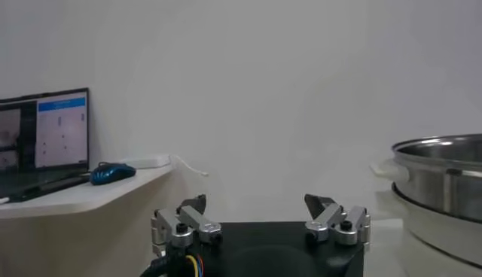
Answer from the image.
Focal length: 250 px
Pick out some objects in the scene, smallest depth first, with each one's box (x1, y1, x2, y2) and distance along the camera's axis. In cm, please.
metal steamer pot: [371, 134, 482, 269], 31.2 cm
blue computer mouse: [90, 163, 136, 185], 47.5 cm
white power adapter: [120, 154, 209, 177], 61.5 cm
black laptop: [0, 88, 89, 202], 67.6 cm

